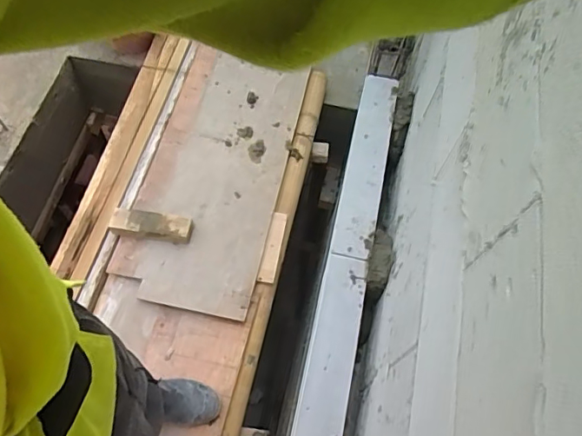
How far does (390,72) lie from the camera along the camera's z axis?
1635mm

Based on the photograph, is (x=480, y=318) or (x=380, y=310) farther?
(x=380, y=310)

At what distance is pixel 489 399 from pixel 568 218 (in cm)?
19.1

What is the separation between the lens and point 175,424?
45.43 inches

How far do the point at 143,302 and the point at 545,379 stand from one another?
1.075 m

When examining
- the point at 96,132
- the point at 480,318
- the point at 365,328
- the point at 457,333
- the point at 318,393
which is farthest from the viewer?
the point at 96,132

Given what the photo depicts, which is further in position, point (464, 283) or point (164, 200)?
point (164, 200)

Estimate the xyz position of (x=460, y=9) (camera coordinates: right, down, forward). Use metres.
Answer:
(0.029, -0.036, 0.087)

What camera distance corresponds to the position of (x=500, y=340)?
1.699 ft

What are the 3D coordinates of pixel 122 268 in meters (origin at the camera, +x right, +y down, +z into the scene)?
(-0.454, 0.137, 1.364)

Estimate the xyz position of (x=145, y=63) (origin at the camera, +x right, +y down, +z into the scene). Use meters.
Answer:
(-0.512, -0.542, 1.783)

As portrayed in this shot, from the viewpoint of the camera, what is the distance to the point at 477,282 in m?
0.615

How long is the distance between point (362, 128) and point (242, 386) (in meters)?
0.770

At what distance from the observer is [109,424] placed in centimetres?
43.1

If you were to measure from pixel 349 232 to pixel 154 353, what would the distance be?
0.576 metres

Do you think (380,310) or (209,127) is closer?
(380,310)

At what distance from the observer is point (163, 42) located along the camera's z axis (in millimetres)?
1814

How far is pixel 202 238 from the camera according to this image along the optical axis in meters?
1.404

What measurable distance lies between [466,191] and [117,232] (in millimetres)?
979

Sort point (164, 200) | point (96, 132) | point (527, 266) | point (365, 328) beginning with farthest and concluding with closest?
point (96, 132) > point (164, 200) > point (365, 328) > point (527, 266)

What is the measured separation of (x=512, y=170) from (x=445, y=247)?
24.7cm

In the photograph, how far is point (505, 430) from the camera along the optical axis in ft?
1.474

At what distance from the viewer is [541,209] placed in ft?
1.620
